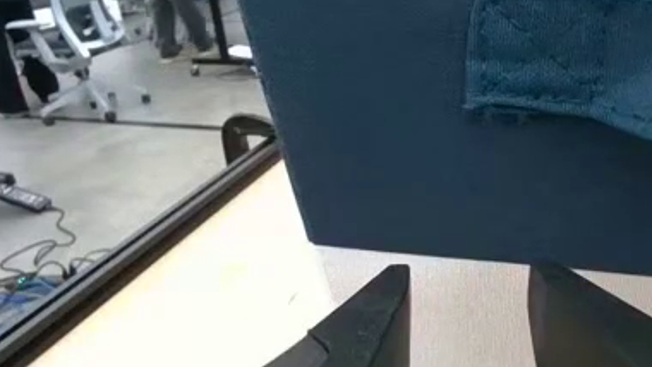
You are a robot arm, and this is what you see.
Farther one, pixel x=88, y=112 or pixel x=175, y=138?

pixel x=88, y=112

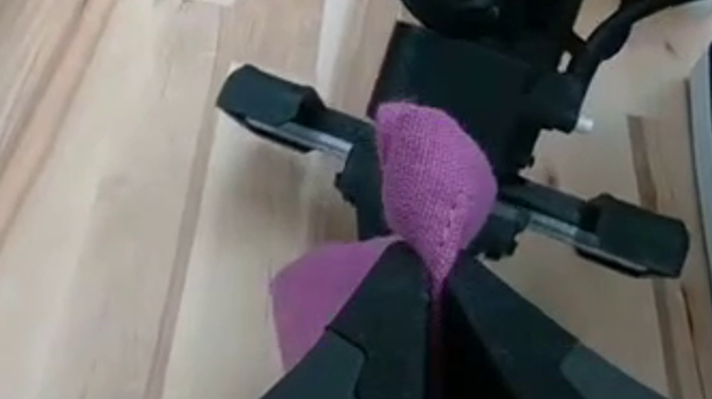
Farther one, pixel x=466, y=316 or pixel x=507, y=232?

pixel x=507, y=232

